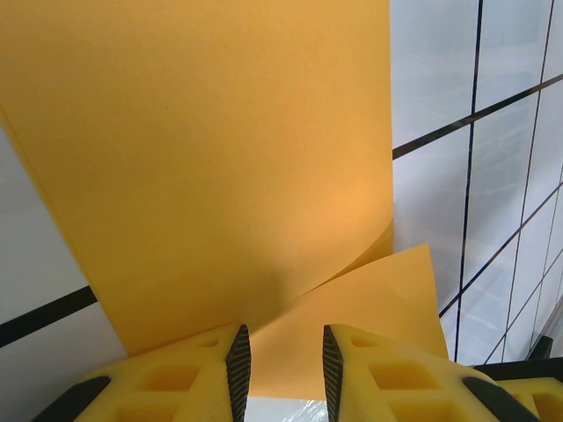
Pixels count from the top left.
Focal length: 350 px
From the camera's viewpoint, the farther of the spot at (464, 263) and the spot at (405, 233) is the spot at (464, 263).
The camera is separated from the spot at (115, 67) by 6.1 centimeters.
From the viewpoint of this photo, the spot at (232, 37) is 7.4 centimeters away.
